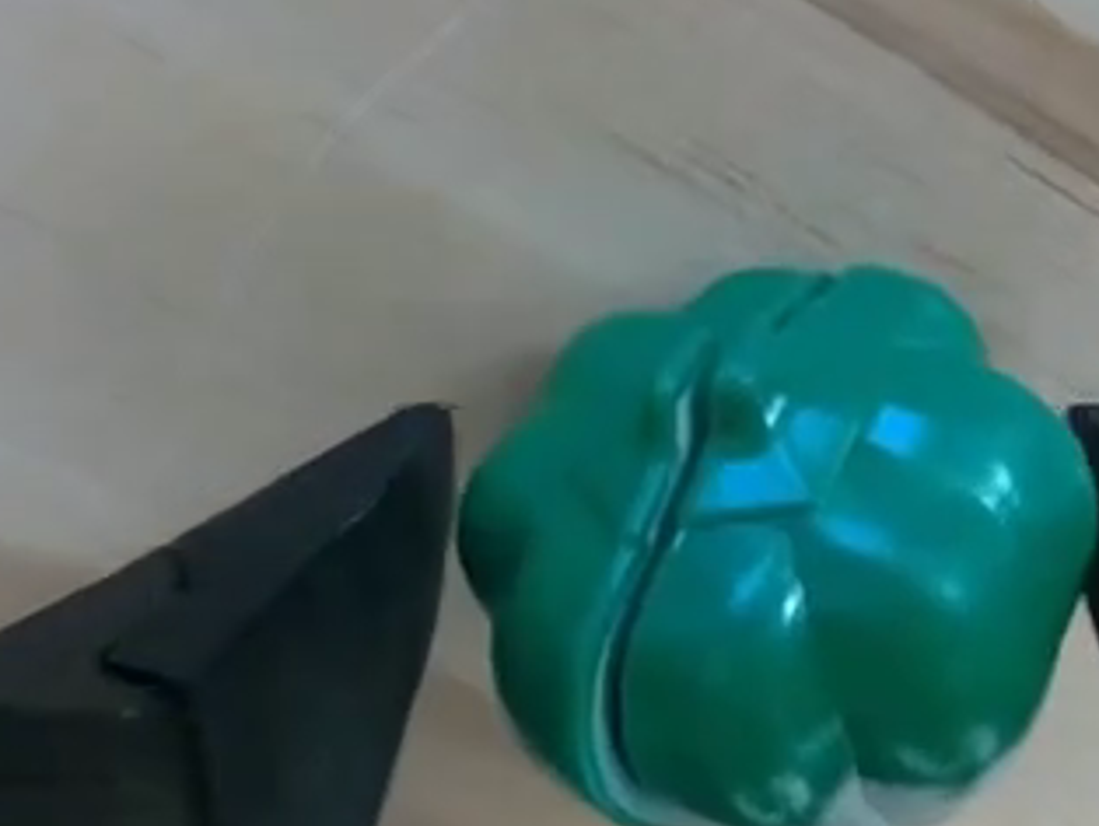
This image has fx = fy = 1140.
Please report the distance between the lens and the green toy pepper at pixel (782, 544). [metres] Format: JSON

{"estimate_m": 0.08}

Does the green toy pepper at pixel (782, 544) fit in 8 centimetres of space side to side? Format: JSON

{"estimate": true}

